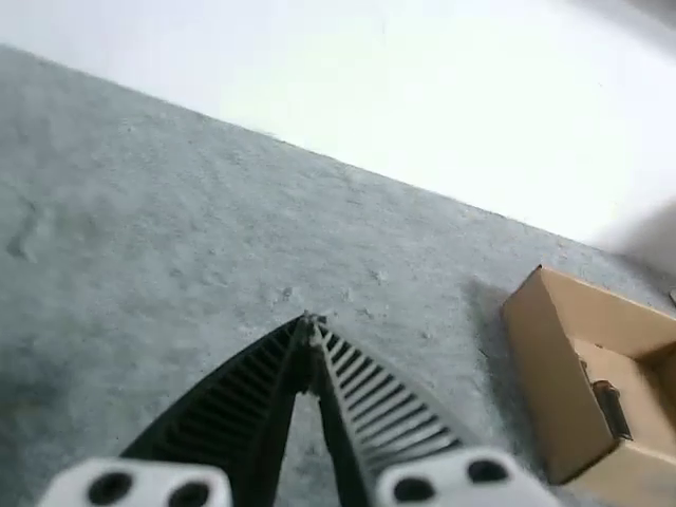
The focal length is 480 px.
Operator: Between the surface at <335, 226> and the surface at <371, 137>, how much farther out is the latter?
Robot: 0.087 m
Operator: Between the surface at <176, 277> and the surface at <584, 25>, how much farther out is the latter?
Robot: 0.147 m
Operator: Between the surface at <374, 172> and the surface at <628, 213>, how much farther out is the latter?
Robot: 0.082 m
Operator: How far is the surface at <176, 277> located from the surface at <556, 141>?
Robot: 0.406 m
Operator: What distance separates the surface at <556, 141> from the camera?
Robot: 0.492 m
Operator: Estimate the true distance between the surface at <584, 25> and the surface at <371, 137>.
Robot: 0.211 m
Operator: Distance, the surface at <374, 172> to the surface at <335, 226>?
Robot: 0.123 m
